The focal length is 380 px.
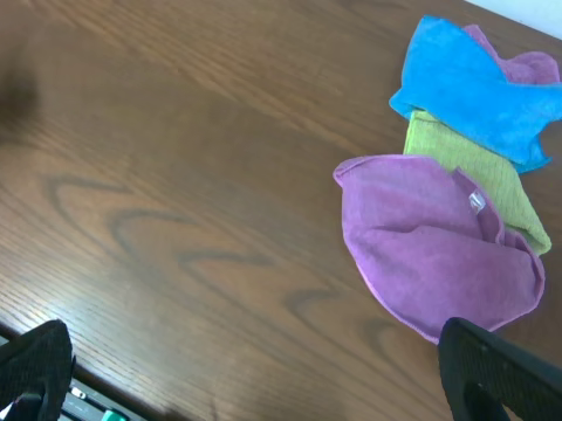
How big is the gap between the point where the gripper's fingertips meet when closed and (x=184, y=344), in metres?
0.36

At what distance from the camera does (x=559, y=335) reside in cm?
47.9

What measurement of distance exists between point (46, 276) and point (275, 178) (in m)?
0.30

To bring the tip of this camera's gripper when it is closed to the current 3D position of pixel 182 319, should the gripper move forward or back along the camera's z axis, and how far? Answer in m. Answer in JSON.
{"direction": "forward", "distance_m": 0.331}

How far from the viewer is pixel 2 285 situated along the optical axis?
1.340 ft

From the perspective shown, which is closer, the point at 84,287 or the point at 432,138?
the point at 84,287

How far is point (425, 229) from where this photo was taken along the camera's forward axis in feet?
1.50

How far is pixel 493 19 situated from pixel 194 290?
0.62 m

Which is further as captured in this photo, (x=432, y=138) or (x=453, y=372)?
(x=432, y=138)

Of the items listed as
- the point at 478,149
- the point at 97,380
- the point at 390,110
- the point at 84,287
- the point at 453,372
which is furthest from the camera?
the point at 390,110

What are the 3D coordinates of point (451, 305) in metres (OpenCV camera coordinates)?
(0.196, 0.110, 0.456)

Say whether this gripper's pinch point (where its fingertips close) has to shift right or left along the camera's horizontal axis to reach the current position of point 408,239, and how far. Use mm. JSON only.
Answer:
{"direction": "right", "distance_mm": 157}

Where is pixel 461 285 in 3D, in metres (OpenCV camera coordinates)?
(0.205, 0.086, 0.451)

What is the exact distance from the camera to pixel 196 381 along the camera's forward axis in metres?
0.41

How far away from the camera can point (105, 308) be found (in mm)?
417

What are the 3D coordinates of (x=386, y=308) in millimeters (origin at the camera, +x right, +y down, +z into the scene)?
(122, 114, 454)

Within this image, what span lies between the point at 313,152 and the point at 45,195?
0.34 m

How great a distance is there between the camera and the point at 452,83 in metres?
0.51

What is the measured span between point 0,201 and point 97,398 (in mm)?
264

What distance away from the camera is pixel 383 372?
17.26 inches

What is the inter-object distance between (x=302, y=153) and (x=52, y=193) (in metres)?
0.32

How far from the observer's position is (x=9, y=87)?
1.581 ft

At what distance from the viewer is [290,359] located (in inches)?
16.87

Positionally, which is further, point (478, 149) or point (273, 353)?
point (478, 149)

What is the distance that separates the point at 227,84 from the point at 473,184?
0.34 m

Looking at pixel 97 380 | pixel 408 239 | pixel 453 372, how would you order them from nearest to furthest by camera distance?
pixel 453 372 < pixel 97 380 < pixel 408 239

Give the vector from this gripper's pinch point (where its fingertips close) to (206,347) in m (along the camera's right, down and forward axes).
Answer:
(-0.076, 0.120, 0.325)
